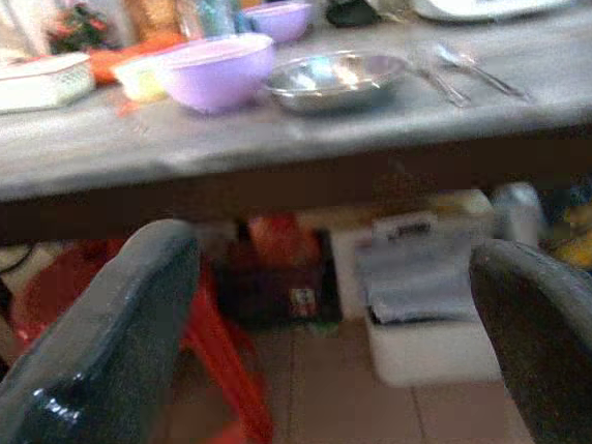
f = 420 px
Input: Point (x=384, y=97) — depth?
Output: Estimated at 431 millimeters.
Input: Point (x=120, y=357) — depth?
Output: Estimated at 63 millimeters.
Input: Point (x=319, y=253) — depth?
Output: Estimated at 1068 millimeters.
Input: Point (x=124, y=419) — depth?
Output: Estimated at 65 millimeters.
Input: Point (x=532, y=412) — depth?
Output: Estimated at 76 millimeters.
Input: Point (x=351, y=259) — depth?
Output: Estimated at 1006 millimeters.
